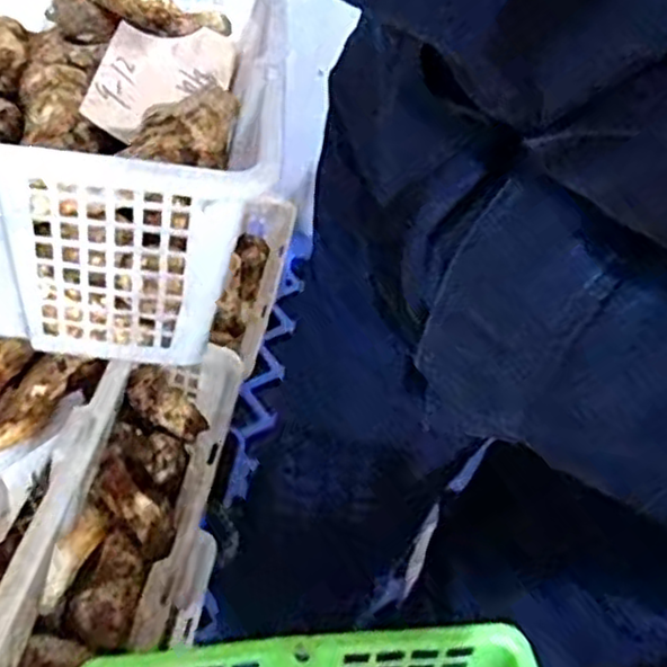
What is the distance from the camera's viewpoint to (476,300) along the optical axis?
1.204 ft

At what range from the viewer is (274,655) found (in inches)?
15.41

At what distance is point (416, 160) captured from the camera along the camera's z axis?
1.222ft

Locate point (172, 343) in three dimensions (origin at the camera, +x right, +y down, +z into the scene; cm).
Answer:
(-9.6, 0.6, 47.2)

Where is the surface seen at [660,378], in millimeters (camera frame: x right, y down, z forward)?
(129, 16, 345)

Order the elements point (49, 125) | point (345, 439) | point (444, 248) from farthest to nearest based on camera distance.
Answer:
point (345, 439) > point (49, 125) > point (444, 248)

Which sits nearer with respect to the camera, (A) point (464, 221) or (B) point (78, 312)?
(A) point (464, 221)

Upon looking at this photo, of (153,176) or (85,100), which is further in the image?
(85,100)

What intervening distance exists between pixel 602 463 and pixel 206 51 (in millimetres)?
362

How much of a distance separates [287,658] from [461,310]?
0.589 ft

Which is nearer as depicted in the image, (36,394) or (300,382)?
(36,394)

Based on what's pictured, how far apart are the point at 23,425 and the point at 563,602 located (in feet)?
1.216

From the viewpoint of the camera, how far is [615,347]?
34.4 centimetres

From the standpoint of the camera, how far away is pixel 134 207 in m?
0.390

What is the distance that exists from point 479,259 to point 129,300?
0.657 feet

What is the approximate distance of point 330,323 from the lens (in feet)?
1.897

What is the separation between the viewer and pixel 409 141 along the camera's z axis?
37.6 centimetres

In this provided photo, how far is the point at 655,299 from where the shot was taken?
32.6 cm

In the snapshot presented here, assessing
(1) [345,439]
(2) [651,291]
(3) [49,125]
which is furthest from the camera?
(1) [345,439]

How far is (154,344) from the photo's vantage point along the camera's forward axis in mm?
477

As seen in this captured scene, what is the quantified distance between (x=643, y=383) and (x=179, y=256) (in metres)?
0.225

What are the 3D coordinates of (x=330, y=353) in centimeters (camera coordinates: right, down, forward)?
(-0.3, 1.3, 58.9)

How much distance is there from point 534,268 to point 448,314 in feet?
0.179
